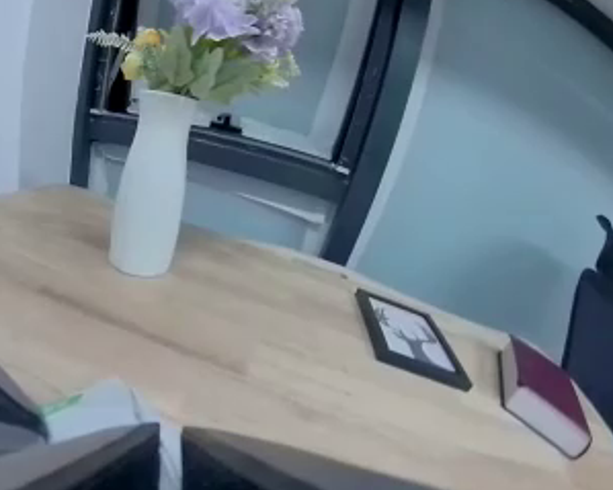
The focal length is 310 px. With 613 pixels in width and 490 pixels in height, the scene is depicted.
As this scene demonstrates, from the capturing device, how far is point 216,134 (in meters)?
0.896

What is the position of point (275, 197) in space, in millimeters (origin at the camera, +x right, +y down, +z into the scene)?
(-91, -147, 978)

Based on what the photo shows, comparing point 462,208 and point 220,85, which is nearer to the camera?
point 220,85

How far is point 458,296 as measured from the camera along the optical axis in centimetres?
113.4

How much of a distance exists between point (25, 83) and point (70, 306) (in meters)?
0.722

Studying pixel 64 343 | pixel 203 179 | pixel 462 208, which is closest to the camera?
pixel 64 343

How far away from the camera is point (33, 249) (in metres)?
0.316

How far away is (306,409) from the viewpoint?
0.277 metres

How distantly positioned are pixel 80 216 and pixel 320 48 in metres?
0.890

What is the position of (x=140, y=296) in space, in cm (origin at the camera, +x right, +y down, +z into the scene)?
(-19.3, 6.0, 32.6)

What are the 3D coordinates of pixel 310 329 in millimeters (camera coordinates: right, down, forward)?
(9, 111, 416)

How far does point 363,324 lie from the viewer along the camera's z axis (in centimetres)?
49.2

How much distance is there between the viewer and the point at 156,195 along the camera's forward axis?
349 mm

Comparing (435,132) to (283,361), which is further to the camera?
(435,132)

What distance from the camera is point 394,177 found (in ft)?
3.292

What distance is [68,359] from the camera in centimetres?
19.6

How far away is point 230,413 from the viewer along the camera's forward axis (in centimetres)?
23.3

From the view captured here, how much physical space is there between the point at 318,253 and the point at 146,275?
2.311ft

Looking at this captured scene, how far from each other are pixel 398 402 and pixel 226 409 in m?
0.207

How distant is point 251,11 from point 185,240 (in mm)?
389

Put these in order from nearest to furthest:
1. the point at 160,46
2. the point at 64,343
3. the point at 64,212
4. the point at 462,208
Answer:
the point at 64,343 < the point at 160,46 < the point at 64,212 < the point at 462,208

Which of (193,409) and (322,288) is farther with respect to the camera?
(322,288)

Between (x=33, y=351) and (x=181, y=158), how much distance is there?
0.280m
